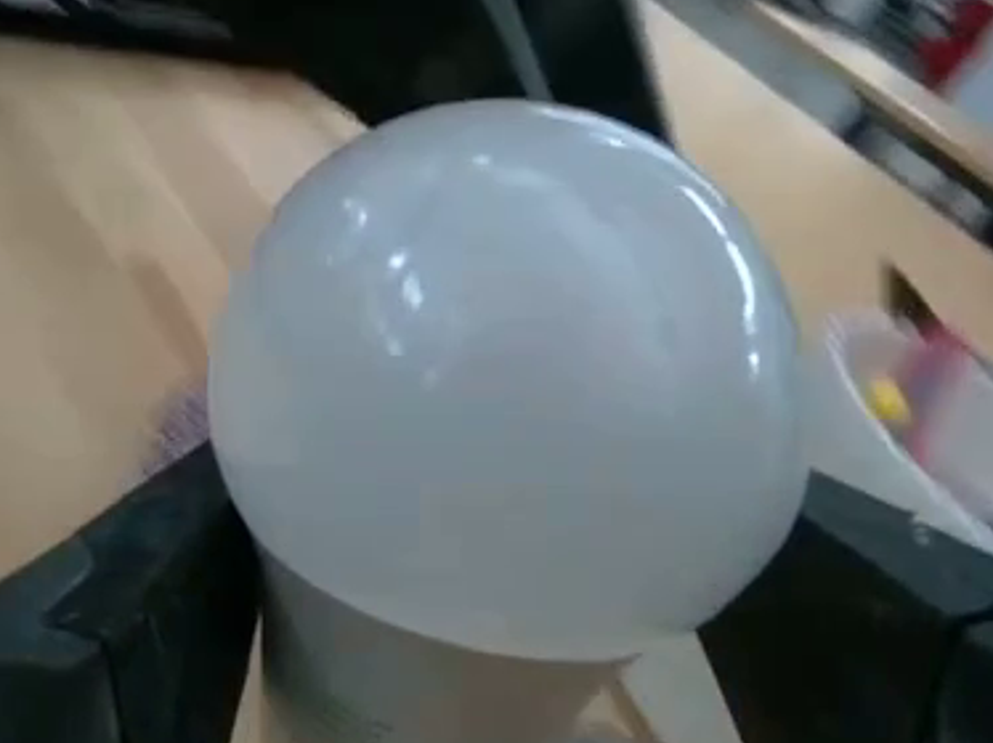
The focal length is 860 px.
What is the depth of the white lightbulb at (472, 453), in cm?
7.3
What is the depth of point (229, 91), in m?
0.472
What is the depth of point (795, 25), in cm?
211.7
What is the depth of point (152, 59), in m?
0.458
